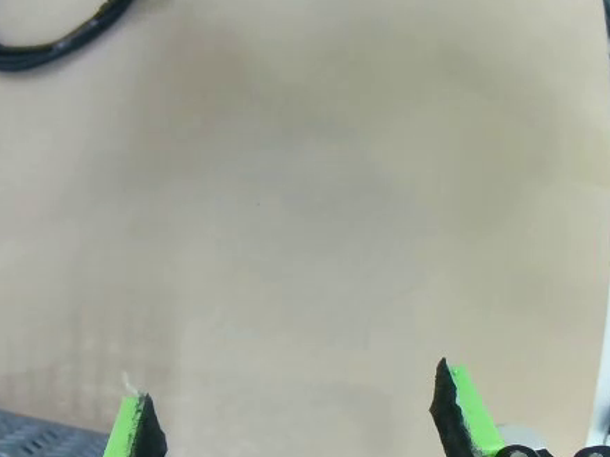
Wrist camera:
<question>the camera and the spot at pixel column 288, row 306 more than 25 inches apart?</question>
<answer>nope</answer>
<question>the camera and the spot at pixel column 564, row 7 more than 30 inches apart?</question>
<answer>nope</answer>
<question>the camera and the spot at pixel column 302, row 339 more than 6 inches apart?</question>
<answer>yep</answer>
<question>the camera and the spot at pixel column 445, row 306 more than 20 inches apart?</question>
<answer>nope</answer>
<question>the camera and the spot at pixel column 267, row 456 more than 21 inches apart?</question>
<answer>nope</answer>
